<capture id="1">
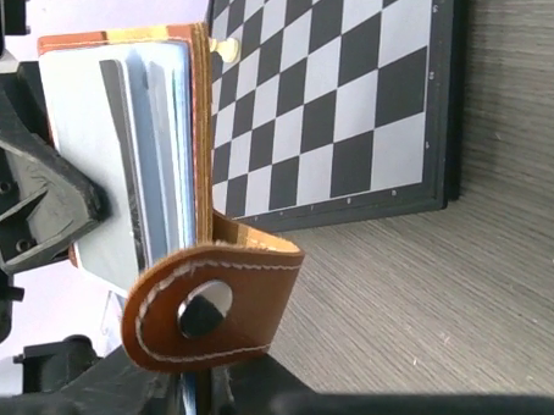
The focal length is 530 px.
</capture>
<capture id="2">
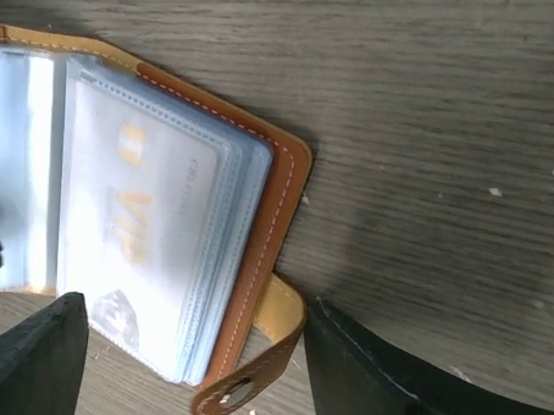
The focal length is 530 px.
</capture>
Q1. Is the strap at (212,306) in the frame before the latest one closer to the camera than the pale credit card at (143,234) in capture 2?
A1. Yes

